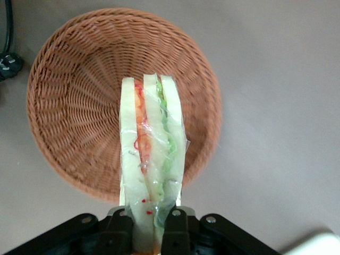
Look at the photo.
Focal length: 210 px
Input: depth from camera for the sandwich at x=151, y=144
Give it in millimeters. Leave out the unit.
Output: 131
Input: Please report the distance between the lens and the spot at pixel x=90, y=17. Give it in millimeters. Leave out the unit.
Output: 279
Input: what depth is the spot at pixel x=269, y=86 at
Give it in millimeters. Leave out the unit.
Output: 332
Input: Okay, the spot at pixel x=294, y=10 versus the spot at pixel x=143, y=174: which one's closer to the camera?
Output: spot at pixel x=143, y=174
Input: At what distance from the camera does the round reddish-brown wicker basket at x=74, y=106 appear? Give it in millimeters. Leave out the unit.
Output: 349
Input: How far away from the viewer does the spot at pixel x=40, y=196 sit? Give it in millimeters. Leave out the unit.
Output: 412
